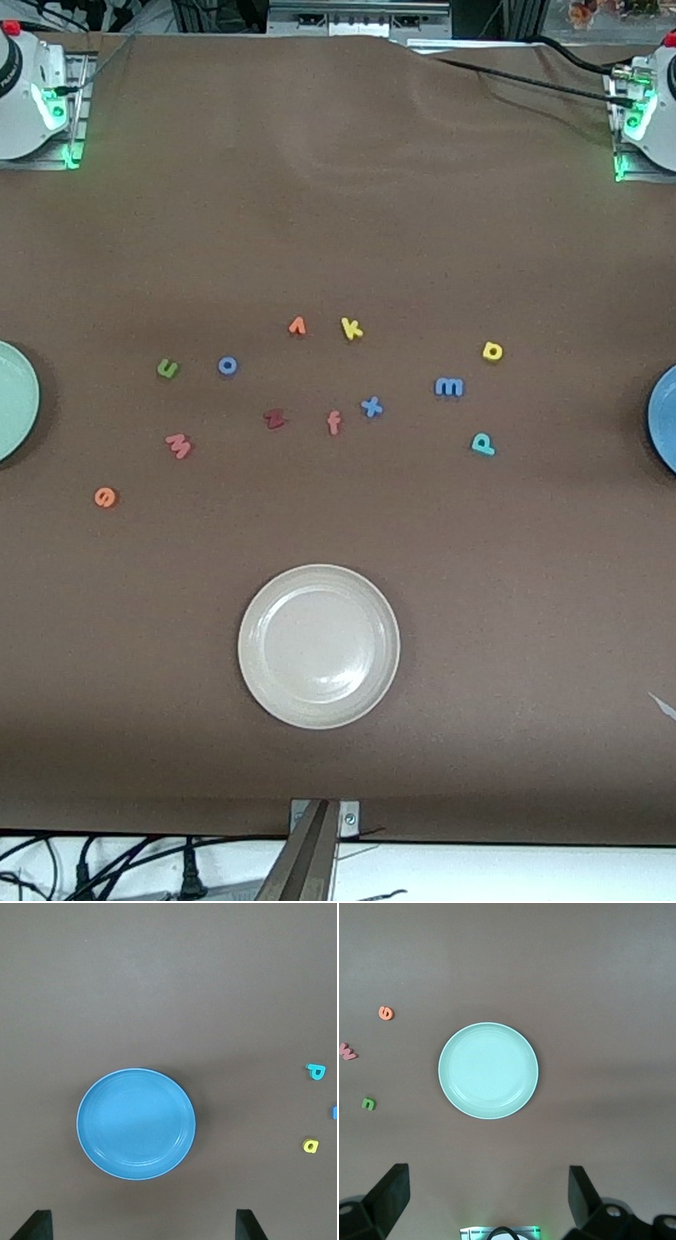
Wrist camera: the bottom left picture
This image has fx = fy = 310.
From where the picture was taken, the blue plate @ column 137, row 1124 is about 21.2 inches away.
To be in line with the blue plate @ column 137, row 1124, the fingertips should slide 1.5 inches to the left.
